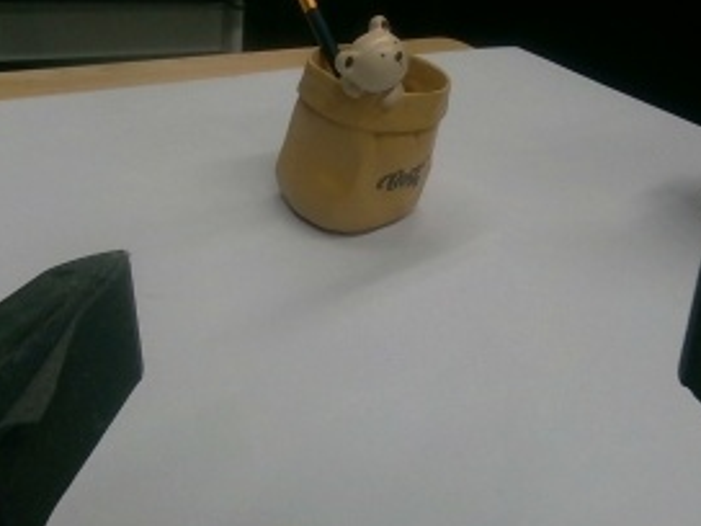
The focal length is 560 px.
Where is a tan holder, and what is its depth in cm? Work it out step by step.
Position in the image: (354, 161)
Edges: (291, 120), (430, 160)
Apparent size = sqrt((430 - 291)**2 + (160 - 120)**2) = 145 px
True size ~ 7.4 cm
Depth = focal length * true size / apparent size = 560 * 7.4 / 145 = 28.6 cm
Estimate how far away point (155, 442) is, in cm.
18.1
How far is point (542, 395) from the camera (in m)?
0.23
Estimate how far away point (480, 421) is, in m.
0.21
